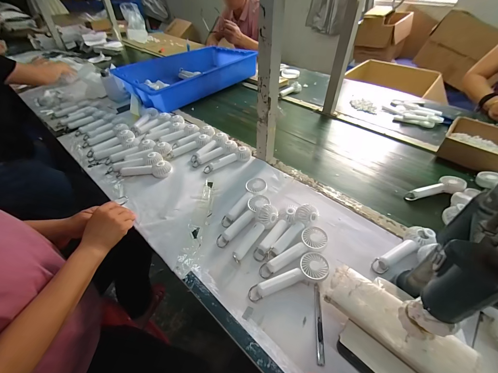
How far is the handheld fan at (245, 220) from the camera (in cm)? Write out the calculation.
Opposite edges: (216, 243), (265, 196)
Actual size ≈ 16.2 cm
Apparent size = √((265 - 216)² + (243 - 196)²) = 68 px
Focal length ≈ 230 px
Depth = focal length × actual size / apparent size = 230 × 16.2 / 68 = 54.8 cm
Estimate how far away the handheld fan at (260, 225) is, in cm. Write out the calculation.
Opposite edges: (273, 206), (238, 262)
Actual size ≈ 14.9 cm
Apparent size = √((273 - 238)² + (262 - 206)²) = 66 px
Depth = focal length × actual size / apparent size = 230 × 14.9 / 66 = 51.9 cm
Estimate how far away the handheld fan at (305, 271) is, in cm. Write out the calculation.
Opposite edges: (249, 289), (328, 264)
Actual size ≈ 16.3 cm
Apparent size = √((328 - 249)² + (289 - 264)²) = 83 px
Depth = focal length × actual size / apparent size = 230 × 16.3 / 83 = 45.2 cm
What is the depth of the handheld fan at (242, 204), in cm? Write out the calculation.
Opposite edges: (221, 223), (265, 181)
Actual size ≈ 15.8 cm
Apparent size = √((265 - 221)² + (223 - 181)²) = 61 px
Depth = focal length × actual size / apparent size = 230 × 15.8 / 61 = 59.6 cm
